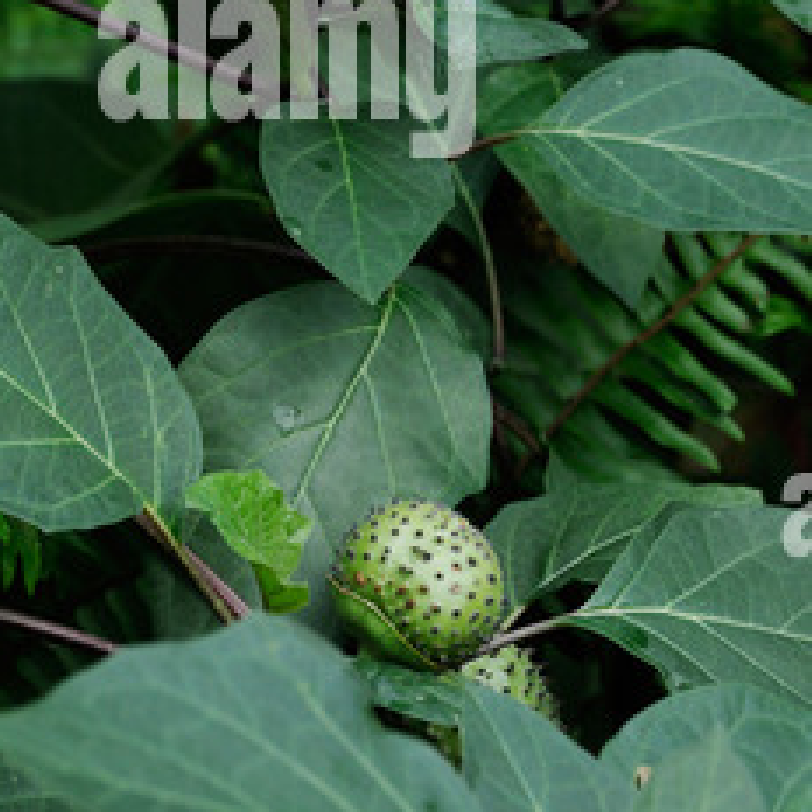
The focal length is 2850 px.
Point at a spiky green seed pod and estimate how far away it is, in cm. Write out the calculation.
Position in the image: (418, 586)
Endpoints: (348, 537), (491, 635)
Size in the image = √((491 − 348)² + (635 − 537)²) = 173 px
Actual size ≈ 4.0 cm
Depth = focal length × actual size / size in the image = 2850 × 4.0 / 173 = 65.9 cm
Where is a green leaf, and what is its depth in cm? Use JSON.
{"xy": [239, 757], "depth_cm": 53.1}
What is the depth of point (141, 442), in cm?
66.1
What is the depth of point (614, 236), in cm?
75.6
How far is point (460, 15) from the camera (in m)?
0.690
